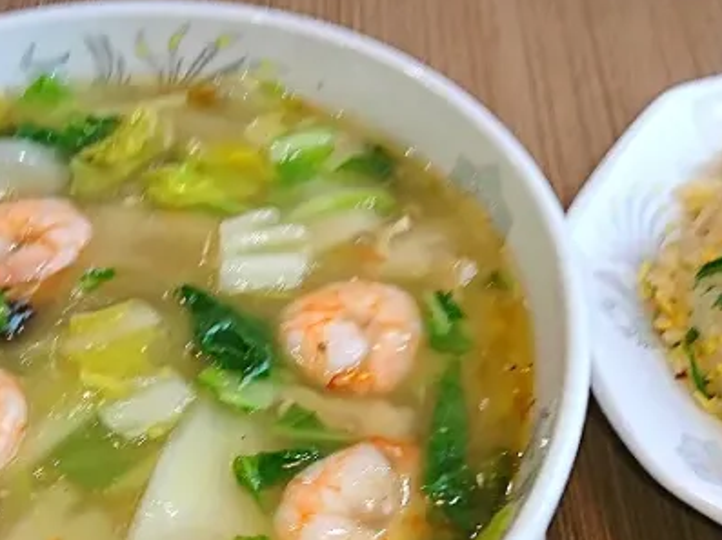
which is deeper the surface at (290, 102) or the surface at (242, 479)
surface at (290, 102)

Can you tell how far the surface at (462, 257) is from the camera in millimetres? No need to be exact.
405

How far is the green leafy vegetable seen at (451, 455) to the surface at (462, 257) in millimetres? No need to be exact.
56

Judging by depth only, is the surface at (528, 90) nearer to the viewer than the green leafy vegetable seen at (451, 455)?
no

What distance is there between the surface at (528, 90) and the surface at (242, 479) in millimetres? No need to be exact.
189

